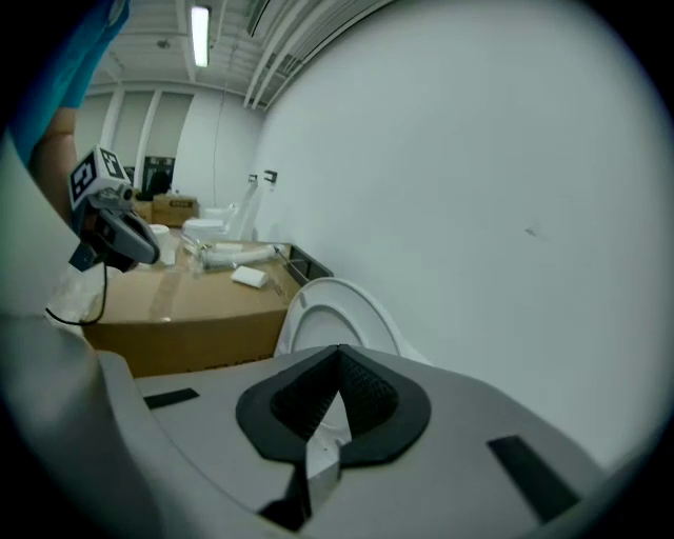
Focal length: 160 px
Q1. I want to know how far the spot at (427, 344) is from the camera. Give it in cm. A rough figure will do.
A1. 38 centimetres

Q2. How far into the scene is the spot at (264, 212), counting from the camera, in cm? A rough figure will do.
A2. 157 centimetres

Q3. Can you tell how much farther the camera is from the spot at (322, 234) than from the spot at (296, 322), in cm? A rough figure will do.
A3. 34 centimetres

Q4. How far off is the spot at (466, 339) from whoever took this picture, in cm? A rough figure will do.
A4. 30 centimetres

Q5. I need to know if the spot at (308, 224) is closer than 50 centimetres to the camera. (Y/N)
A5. N

